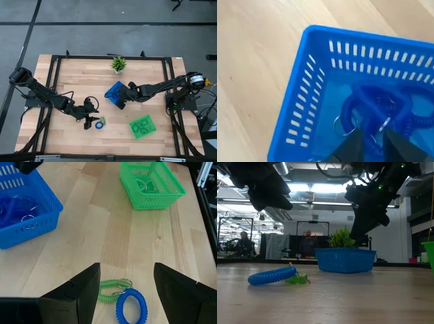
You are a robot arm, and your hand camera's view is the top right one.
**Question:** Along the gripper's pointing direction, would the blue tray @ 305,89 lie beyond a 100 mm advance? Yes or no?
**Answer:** No

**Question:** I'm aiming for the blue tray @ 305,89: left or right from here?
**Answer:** Left, no doubt.

